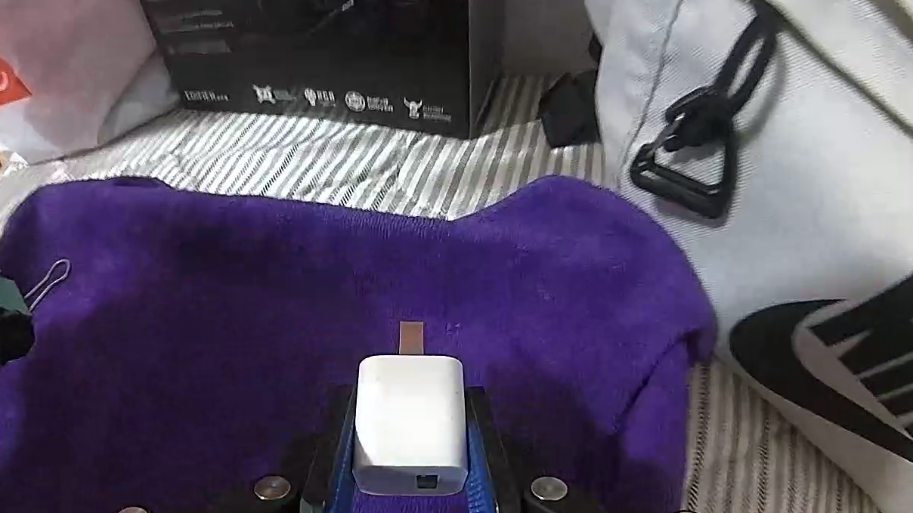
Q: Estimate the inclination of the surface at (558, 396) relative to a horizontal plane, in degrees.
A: About 18 deg.
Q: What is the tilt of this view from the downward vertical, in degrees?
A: About 38 deg.
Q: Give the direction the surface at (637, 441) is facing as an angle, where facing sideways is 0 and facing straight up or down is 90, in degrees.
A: About 23 deg.
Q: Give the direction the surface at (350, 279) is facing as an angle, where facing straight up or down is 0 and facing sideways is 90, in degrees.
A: About 56 deg.
